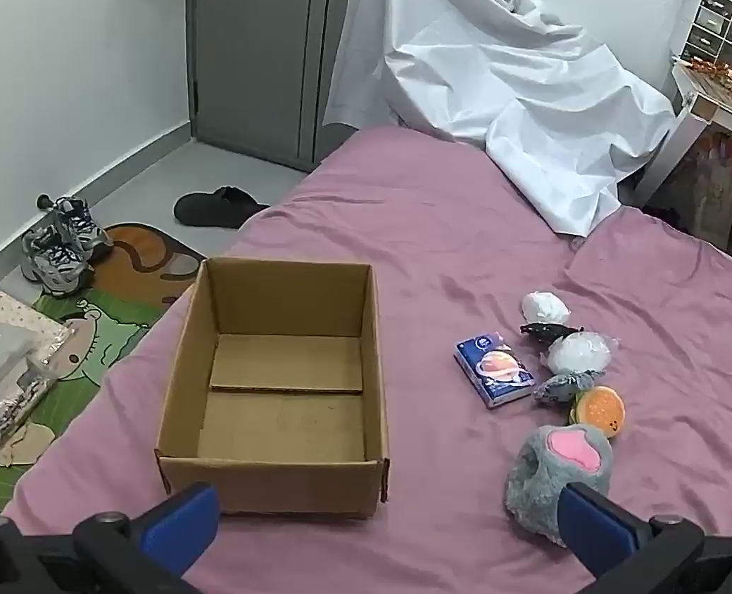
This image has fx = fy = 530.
Q1. What's the 3D distance pixel x=412, y=295 to pixel x=148, y=213?
A1. Roughly 1080 millimeters

Q2. What's the z-distance of pixel x=412, y=295 from the camera?
A2. Roughly 549 millimeters

Q3. Depth reading at pixel x=148, y=213?
A3. Roughly 1373 millimeters

Q4. Estimate the distance from the camera to pixel x=84, y=429.
A4. Roughly 400 millimeters

Q5. I want to know how far pixel x=402, y=403 is from the camera.
A5. Roughly 455 millimeters

Q6. In this picture, how far from the camera is pixel x=89, y=575?
A6. Roughly 75 millimeters

